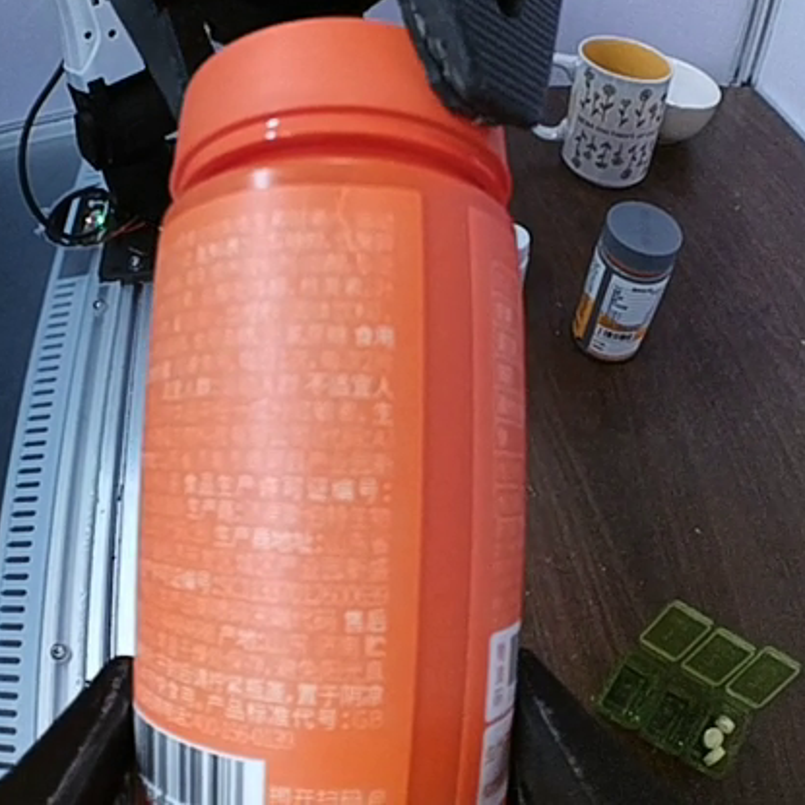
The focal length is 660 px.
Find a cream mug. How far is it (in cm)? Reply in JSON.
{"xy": [617, 105], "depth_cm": 49.1}
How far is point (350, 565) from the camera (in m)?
0.06
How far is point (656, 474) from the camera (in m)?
0.38
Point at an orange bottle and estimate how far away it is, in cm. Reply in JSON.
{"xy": [332, 483], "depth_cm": 6.4}
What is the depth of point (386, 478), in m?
0.06
